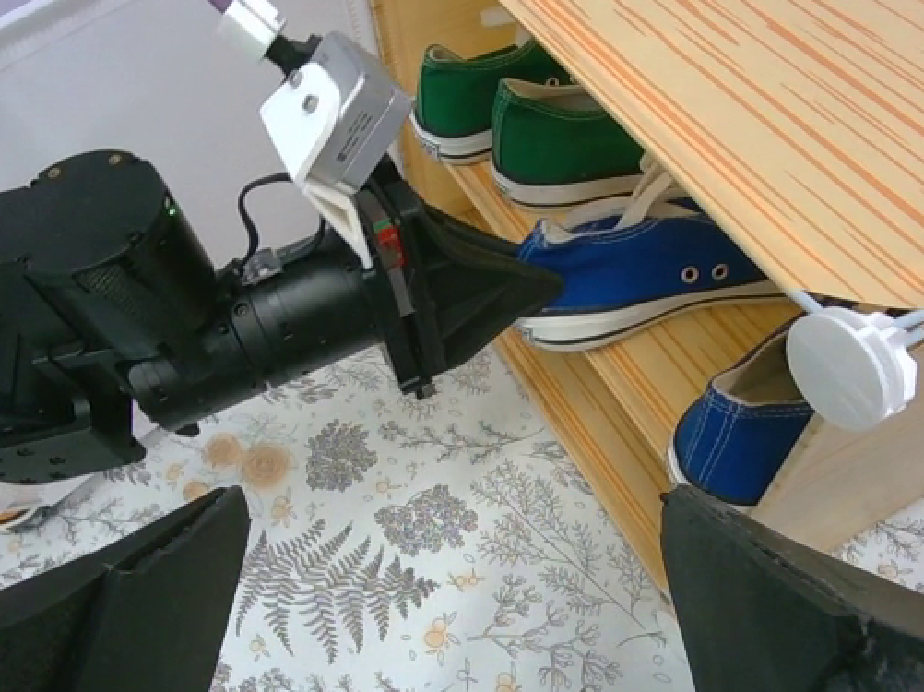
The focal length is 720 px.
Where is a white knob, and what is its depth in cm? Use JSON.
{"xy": [851, 364], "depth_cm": 19.2}
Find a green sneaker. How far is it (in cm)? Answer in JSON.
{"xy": [561, 148], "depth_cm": 43.9}
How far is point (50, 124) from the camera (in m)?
0.373
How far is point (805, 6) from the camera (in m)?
0.285
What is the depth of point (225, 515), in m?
0.136
